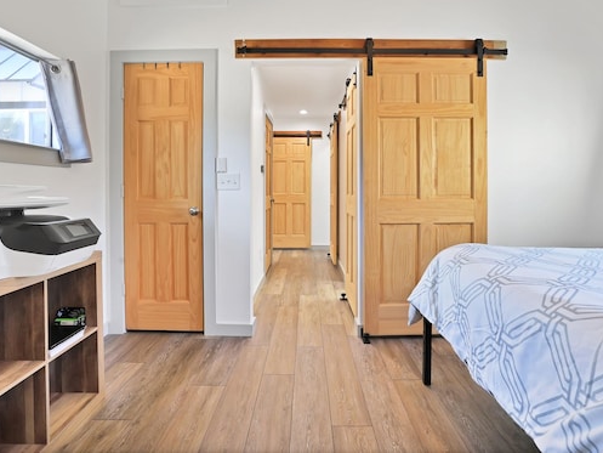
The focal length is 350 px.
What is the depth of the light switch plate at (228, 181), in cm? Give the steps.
Edge pixels: (216, 181), (240, 181)
Real size ≈ 17.3 cm
Size in pixels = 240 - 216 = 24 px
Distance = focal length · real size / size in pixels = 350 · 17.3 / 24 = 252.3 cm
